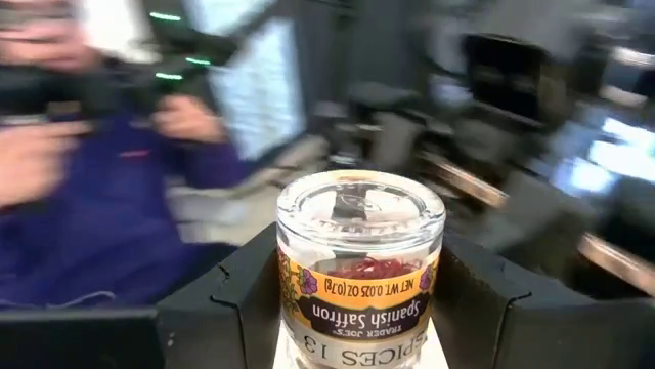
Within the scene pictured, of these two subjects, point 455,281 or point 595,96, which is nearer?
point 455,281

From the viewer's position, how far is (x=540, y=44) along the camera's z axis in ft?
0.40

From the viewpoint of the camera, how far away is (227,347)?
0.06 metres

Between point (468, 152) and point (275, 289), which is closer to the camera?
point (275, 289)

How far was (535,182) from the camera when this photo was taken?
0.13m

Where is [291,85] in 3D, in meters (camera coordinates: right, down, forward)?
(-0.274, -0.784, 2.692)

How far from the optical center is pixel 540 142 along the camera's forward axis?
0.15m

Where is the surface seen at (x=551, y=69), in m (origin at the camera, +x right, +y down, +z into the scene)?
(0.087, -0.043, 0.126)

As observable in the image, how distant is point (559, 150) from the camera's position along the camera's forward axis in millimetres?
148

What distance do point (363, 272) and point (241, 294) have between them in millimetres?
25

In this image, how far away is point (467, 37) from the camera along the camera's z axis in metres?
0.14

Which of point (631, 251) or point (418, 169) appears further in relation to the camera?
point (418, 169)

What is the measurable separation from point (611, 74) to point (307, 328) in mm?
145

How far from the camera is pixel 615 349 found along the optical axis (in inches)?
1.71

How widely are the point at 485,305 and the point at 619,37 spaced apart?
4.49 inches

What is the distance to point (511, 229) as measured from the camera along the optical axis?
130 mm

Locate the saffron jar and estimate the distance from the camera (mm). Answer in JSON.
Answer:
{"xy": [360, 269], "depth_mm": 69}
